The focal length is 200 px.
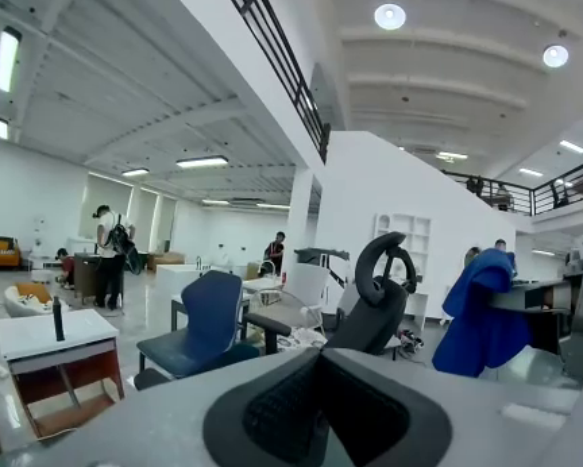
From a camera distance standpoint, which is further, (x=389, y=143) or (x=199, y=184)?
(x=199, y=184)

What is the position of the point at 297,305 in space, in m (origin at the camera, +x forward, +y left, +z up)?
(1.868, -0.051, -0.689)

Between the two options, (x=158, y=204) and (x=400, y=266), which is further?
(x=158, y=204)

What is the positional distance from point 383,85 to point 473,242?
4.260 m

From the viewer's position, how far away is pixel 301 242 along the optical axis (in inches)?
124.17

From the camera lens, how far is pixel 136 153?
3.675 meters

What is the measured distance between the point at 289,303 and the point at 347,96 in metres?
5.242

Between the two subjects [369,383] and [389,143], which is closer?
[369,383]

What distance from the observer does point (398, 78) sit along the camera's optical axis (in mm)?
3914

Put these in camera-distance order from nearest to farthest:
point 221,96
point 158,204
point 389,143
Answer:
point 221,96, point 389,143, point 158,204

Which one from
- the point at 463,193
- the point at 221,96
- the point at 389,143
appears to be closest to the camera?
the point at 221,96

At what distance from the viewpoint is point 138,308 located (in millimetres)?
2873

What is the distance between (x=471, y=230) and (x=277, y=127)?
12.050ft

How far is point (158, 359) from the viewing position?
0.787 metres

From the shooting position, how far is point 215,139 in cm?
313.4

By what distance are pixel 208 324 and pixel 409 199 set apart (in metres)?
3.606

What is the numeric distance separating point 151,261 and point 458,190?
24.493 feet

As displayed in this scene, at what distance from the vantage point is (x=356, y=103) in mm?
5057

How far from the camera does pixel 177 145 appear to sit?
3371mm

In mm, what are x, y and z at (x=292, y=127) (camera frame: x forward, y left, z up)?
(2538, 10, 1387)

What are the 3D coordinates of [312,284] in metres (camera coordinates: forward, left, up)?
(1.850, -0.192, -0.472)

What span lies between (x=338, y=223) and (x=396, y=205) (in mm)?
1108

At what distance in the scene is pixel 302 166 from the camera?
3.281 m
